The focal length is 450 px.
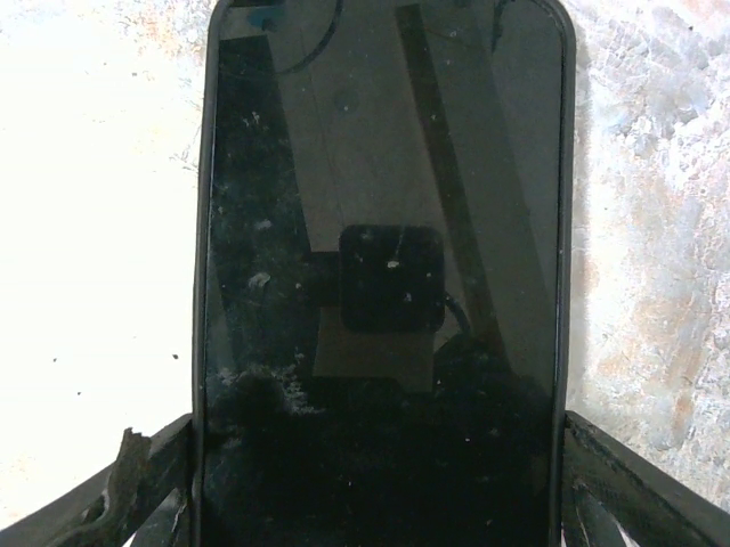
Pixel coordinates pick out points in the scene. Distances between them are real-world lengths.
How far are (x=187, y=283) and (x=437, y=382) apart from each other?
5.8 centimetres

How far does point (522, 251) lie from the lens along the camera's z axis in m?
0.09

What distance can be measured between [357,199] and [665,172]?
0.07 metres

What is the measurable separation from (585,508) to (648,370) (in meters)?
0.04

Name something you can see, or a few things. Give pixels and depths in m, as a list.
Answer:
- black phone case [201, 285]: 0.096 m

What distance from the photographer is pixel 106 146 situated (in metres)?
0.10

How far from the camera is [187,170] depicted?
0.321ft

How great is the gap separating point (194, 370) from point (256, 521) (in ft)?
0.11

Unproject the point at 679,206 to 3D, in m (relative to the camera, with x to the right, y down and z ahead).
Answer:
(0.068, -0.015, 0.098)

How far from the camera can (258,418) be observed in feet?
0.30

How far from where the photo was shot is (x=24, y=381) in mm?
99

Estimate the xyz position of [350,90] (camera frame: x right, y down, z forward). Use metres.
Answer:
(-0.004, -0.039, 0.094)

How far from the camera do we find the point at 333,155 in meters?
0.09

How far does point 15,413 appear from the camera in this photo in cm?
9.9

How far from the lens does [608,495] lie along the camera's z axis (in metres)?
0.07
